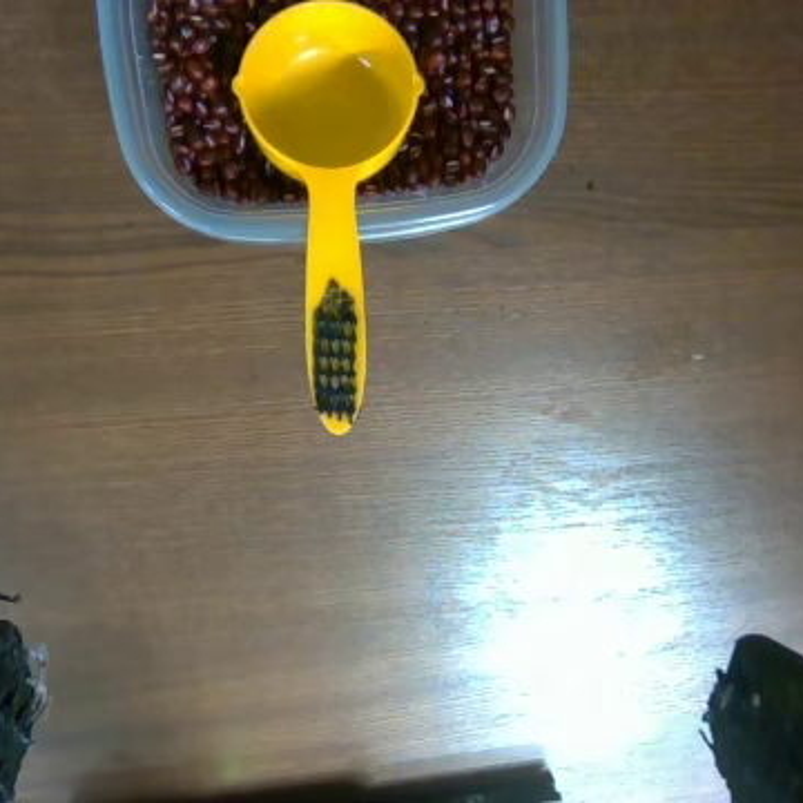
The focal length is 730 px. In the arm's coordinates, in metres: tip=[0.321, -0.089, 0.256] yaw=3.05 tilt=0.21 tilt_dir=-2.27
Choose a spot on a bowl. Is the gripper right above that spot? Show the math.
Bowl: at (420, 213)
Spot straight below the gripper: (327, 376)
Offset right in the picture ≈ 0.036 m
Offset up in the picture ≈ 0.057 m
Picture right, in the arm's axes = (cos(yaw), sin(yaw)) = (cos(3.05), sin(3.05)) = (-0.996, 0.091)
Picture up, in the arm's axes = (-sin(yaw), cos(yaw)) = (-0.091, -0.996)
Move = offset right × picture right + offset up × picture up = 0.036 × (-0.996, 0.091) + 0.057 × (-0.091, -0.996) = (-0.041, -0.053) m
Target = tip + move = (0.321, -0.089) + (-0.041, -0.053) = (0.280, -0.142) m
Distance to move = √((-0.041)² + (-0.053)²) = 0.067 m
Lined up (within 0.02 m)? 0.067 ≥ 0.02, so no
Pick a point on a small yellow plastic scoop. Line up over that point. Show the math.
Small yellow plastic scoop: at (326, 81)
Spot straight below the gripper: (327, 376)
Offset right in the picture ≈ 0.002 m
Offset up in the picture ≈ 0.105 m
Picture right, in the arm's axes = (cos(yaw), sin(yaw)) = (cos(3.05), sin(3.05)) = (-0.996, 0.091)
Picture up, in the arm's axes = (-sin(yaw), cos(yaw)) = (-0.091, -0.996)
Move = offset right × picture right + offset up × picture up = 0.002 × (-0.996, 0.091) + 0.105 × (-0.091, -0.996) = (-0.012, -0.104) m
Target = tip + move = (0.321, -0.089) + (-0.012, -0.104) = (0.309, -0.193) m
Distance to move = √((-0.012)² + (-0.104)²) = 0.105 m
Already lined up (within 0.02 m)? 0.105 ≥ 0.02, so no
